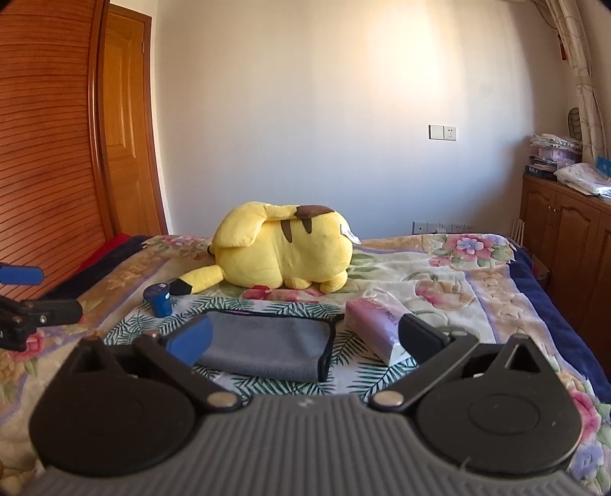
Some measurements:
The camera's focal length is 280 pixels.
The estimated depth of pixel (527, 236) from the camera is 1.3 metres.
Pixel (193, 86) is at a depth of 1.6 metres.
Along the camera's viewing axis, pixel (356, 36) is 1.3 metres out.
